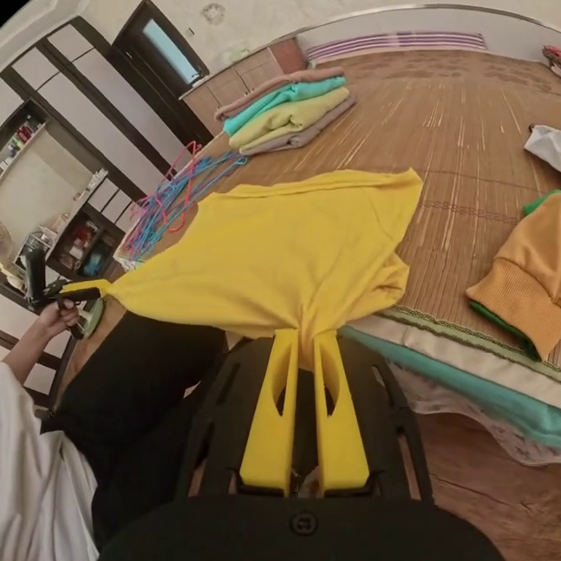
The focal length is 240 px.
Camera-wise, the point at 231,437 or the point at 163,151, which is closer? Use a full sentence.

Between the point at 163,151 and the point at 231,437, the nearer to the camera turns out to be the point at 231,437.

Given the point at 132,149 and the point at 162,212, return the one farther from the camera. Use a full sentence.

From the camera's viewpoint, the farther of the point at 132,149 and the point at 162,212 is the point at 132,149.

How far is the point at 199,177 from me, looking through this camera? Measure in metres. Use a full sentence.

In camera coordinates, the point at 199,177 has a depth of 0.800 m.

Looking at this photo, what's the depth of the point at 409,310? Measure in metres. Use a full sentence.

The distance from the camera to the point at 409,310 is 0.218 m.

How far does the camera sit from the point at 103,449? Measure in metres. Use a full sentence.

From where the picture was taken, the point at 103,449 is about 0.228 m away.

